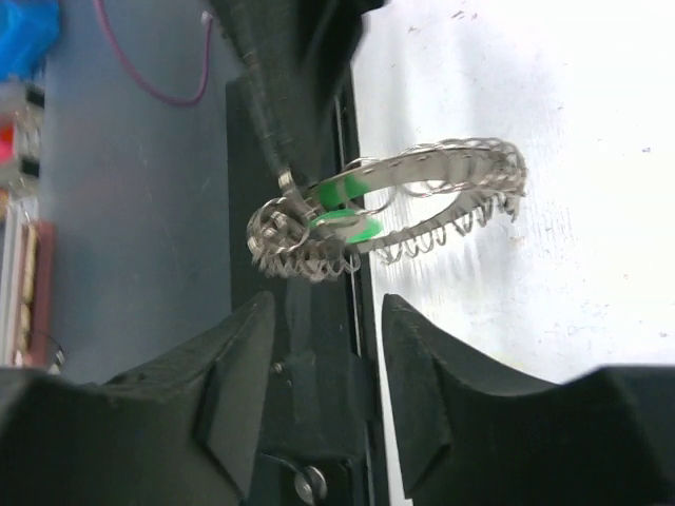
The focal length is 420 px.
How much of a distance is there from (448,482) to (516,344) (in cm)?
27.4

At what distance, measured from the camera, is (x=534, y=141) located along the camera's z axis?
33.4 cm

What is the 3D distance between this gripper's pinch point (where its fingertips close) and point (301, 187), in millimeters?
45

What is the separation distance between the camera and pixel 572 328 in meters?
0.302

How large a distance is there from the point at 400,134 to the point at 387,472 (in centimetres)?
29.7

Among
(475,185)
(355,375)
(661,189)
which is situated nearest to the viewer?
(475,185)

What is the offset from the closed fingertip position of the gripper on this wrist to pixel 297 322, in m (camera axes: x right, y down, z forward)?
(-0.033, 0.049, 0.252)

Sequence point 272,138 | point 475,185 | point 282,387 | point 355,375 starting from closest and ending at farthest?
point 272,138 < point 475,185 < point 355,375 < point 282,387

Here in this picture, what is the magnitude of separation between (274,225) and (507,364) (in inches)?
9.13

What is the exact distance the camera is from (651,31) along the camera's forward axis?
310 millimetres

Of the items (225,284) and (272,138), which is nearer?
(272,138)

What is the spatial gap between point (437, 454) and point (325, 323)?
0.316 meters

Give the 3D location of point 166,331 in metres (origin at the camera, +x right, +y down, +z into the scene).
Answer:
(-0.194, 0.092, 0.473)

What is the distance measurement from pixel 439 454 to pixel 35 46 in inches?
33.66

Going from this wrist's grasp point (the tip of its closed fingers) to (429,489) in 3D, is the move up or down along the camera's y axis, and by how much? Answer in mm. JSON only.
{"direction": "down", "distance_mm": 29}

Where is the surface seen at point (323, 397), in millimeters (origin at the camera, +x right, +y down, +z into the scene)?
(-11, 133, 378)

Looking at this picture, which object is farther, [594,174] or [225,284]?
[225,284]

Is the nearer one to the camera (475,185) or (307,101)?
(307,101)

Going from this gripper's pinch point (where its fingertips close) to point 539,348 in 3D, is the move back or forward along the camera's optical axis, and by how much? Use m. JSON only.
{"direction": "forward", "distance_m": 0.160}

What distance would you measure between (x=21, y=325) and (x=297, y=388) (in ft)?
1.298

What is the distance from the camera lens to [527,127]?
338 mm

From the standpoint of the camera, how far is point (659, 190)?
0.959 feet

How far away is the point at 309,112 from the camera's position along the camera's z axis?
0.499 ft

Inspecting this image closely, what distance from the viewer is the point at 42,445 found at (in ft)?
0.123

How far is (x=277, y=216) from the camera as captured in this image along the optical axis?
0.565 feet

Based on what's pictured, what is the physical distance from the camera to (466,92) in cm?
36.5

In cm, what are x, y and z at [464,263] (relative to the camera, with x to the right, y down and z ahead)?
(10.7, 0.9, 34.3)
